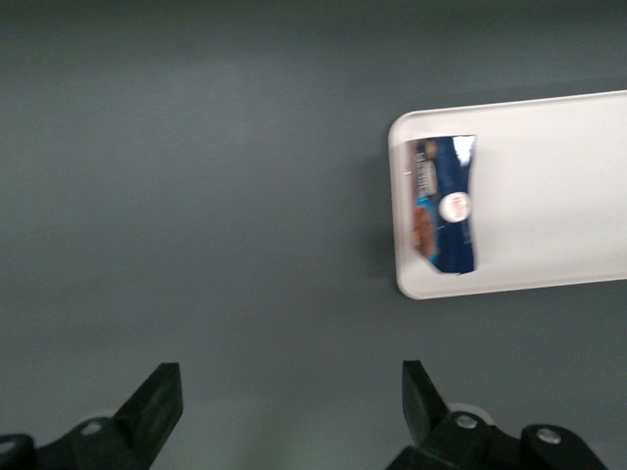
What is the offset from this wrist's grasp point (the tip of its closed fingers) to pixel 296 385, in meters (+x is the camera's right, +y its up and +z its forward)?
(-0.017, -0.162, 0.395)

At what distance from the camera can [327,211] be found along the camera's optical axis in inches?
19.58

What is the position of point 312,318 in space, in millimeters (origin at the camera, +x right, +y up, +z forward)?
(-6, -110, 534)

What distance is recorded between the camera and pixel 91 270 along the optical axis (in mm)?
518

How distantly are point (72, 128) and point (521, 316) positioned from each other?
25.44 inches

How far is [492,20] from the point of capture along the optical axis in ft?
1.454

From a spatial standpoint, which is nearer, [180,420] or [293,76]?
[293,76]

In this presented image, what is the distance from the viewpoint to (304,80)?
1.503ft

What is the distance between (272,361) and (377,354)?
0.498 feet

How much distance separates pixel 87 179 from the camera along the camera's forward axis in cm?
48.8

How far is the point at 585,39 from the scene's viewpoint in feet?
1.460

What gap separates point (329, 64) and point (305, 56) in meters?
0.031

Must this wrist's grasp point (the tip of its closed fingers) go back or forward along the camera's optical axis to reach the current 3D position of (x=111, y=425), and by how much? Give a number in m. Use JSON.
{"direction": "back", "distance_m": 0.057}

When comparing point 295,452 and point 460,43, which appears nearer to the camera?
point 460,43

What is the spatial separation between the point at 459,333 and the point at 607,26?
0.415 metres

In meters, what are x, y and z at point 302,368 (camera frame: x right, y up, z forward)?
(-0.020, -0.187, 0.552)

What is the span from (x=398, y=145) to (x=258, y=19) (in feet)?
0.735

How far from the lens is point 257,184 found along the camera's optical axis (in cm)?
48.8

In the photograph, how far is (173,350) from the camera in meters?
0.544

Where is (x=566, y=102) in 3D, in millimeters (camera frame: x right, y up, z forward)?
(307, 169, 463)

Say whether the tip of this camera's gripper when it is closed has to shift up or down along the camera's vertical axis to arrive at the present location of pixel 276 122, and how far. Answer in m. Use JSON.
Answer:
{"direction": "up", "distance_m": 0.197}

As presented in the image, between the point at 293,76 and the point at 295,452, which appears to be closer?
the point at 293,76

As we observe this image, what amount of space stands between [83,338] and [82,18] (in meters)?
0.418

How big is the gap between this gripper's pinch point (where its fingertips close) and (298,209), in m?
0.345

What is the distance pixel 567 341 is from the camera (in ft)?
1.762
